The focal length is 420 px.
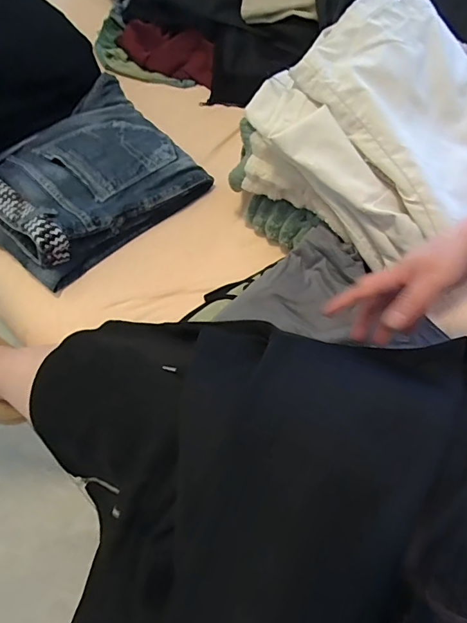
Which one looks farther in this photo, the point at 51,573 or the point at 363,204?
the point at 51,573

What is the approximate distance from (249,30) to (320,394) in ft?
2.486

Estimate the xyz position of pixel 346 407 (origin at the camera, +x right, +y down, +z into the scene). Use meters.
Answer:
(0.100, 0.085, 0.361)

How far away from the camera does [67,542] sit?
0.932 meters

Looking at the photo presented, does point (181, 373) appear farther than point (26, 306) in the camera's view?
No

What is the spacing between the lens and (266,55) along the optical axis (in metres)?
0.823

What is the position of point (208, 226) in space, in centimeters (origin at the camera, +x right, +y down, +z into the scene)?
(-3.9, -14.1, 69.8)

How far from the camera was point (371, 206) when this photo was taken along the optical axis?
48.6 cm

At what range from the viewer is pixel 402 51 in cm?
50.6

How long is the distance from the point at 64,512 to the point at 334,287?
2.613 ft

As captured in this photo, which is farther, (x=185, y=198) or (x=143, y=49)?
(x=143, y=49)

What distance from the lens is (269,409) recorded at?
1.210 feet

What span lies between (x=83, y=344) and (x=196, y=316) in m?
0.148

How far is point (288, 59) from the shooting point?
2.662 feet

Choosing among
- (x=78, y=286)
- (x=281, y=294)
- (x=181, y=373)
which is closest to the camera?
(x=181, y=373)

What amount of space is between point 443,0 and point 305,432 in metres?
0.701

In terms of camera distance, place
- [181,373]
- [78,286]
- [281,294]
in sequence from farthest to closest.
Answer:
[78,286]
[281,294]
[181,373]

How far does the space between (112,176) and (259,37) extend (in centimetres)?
42.9

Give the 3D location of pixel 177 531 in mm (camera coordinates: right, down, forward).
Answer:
(-43, 171, 331)

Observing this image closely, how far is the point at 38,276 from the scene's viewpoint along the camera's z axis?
0.652 meters

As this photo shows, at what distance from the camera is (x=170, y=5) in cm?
82.1

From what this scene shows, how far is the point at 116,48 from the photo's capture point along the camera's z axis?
892mm

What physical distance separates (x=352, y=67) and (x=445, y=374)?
1.236ft
